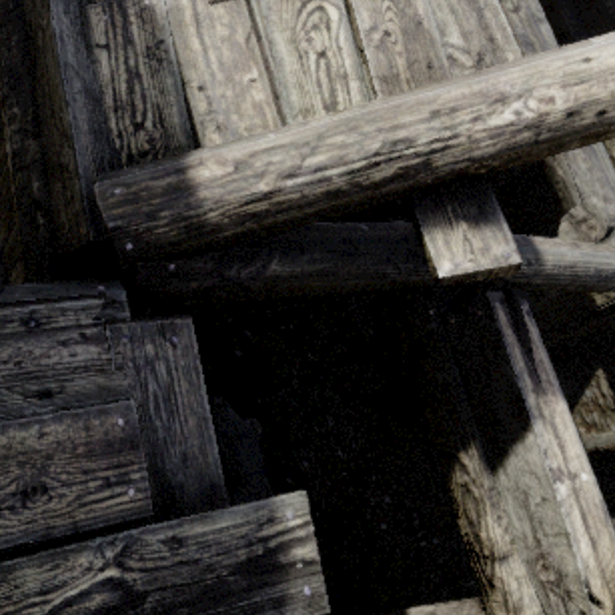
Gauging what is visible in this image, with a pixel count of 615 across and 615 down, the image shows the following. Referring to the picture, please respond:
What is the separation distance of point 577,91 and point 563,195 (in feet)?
9.95

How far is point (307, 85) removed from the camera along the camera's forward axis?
3.31 meters

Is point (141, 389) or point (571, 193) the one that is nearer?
point (141, 389)

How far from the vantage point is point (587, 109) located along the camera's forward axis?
2.93 m

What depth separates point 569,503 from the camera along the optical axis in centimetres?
376

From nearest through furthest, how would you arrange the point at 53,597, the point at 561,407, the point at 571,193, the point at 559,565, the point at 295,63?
1. the point at 53,597
2. the point at 295,63
3. the point at 559,565
4. the point at 561,407
5. the point at 571,193

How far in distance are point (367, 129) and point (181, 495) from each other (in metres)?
1.76

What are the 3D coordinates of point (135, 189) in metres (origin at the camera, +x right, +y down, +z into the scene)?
(-0.74, -0.50, 2.81)

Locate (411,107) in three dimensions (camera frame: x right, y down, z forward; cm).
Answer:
(47, -88, 289)

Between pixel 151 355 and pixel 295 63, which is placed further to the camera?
pixel 295 63

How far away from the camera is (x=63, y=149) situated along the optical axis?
10.4ft

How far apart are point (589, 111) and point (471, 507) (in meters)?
2.53

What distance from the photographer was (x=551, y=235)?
11364mm

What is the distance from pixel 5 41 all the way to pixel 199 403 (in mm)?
2489

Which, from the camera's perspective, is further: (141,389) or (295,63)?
(295,63)

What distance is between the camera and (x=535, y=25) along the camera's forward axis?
625 cm

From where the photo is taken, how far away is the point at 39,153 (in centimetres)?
341

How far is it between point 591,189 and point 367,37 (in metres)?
3.08

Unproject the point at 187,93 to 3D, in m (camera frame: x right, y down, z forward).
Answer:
(-0.61, -1.08, 3.35)

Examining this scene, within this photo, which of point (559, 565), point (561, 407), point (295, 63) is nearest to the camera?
point (295, 63)

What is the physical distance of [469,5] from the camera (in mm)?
3617

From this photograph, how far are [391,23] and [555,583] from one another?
131 inches

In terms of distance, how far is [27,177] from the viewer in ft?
11.2
